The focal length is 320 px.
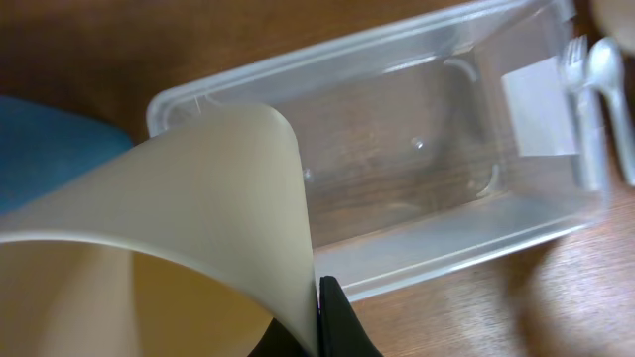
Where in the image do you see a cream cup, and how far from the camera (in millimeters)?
[179,228], 65 millimeters

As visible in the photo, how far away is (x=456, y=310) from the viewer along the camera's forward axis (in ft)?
1.157

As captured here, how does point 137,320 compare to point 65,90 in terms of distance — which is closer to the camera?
point 137,320

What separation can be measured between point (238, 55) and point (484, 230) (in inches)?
11.15

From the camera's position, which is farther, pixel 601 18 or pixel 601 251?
pixel 601 251

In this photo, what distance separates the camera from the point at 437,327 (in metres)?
0.353

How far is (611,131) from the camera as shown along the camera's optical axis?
343mm

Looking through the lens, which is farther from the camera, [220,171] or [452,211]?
[452,211]

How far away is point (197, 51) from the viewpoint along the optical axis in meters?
0.319

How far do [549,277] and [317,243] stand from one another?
26.2 centimetres

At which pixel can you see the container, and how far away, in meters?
[476, 236], 0.268 meters

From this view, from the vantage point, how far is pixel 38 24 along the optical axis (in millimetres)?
311

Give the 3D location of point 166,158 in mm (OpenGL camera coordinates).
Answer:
(-42, 6, -88)

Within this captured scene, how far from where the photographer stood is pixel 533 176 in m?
0.301

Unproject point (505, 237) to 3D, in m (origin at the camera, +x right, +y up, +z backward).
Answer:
(0.146, -0.046, -0.250)

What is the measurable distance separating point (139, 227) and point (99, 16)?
35.3cm

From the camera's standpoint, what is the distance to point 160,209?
0.223ft

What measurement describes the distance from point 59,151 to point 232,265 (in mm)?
226

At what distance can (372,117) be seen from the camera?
1.090 ft
